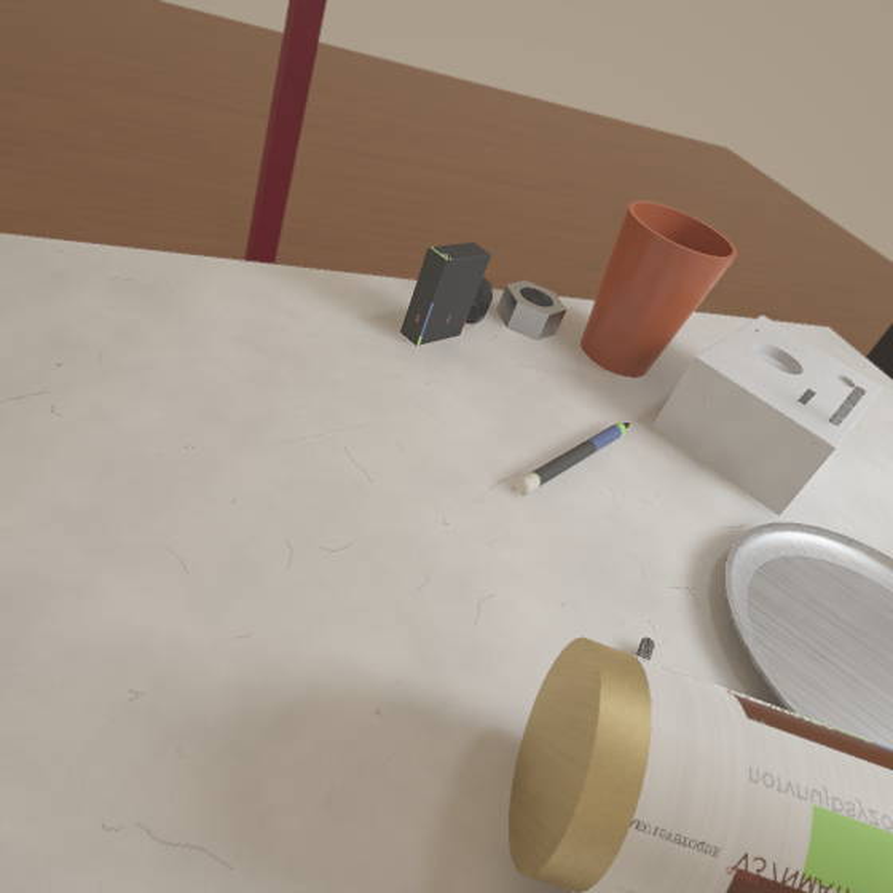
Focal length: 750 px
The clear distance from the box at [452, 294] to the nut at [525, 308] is 4.4 cm.
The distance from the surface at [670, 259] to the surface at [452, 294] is 13.1 cm.
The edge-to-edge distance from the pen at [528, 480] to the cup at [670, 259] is 6.2 cm.
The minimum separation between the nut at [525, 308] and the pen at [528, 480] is 9.1 cm.
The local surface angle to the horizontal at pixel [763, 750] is 3°.
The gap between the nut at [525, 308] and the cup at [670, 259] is 1.6 cm.
